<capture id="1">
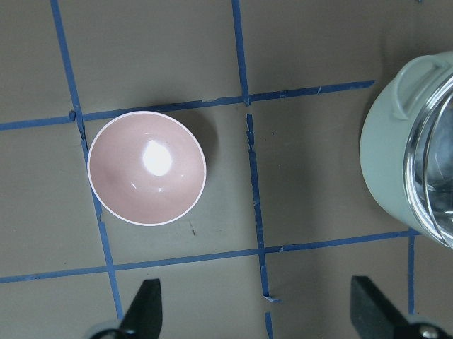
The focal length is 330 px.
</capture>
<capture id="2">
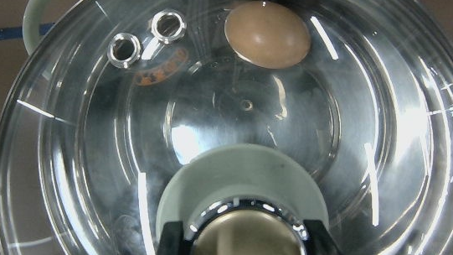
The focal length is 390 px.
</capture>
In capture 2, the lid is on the left.
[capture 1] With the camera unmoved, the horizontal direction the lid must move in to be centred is left.
